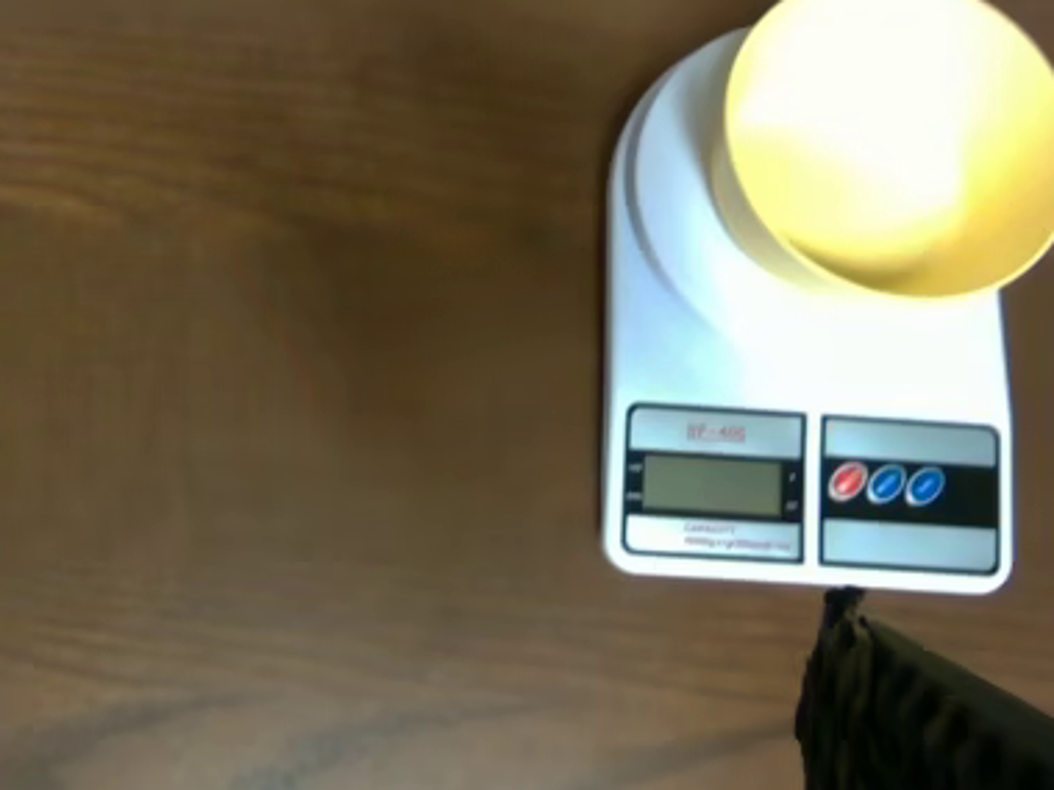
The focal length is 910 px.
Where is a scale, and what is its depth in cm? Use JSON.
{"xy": [807, 407], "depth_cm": 33.6}
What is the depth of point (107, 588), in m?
0.340
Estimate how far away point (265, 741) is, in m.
0.328
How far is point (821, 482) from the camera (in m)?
0.334
